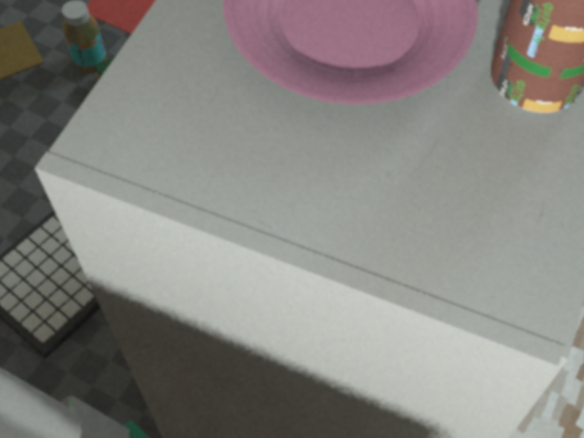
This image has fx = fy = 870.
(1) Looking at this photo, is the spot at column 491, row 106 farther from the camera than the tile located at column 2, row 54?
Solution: No.
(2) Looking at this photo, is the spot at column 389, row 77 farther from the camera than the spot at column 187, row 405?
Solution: No.
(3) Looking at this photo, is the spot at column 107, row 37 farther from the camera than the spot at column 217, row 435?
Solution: Yes.
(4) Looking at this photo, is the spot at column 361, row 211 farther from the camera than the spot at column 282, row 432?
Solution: No.
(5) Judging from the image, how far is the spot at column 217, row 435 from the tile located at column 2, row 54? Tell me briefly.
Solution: ~65.7 centimetres
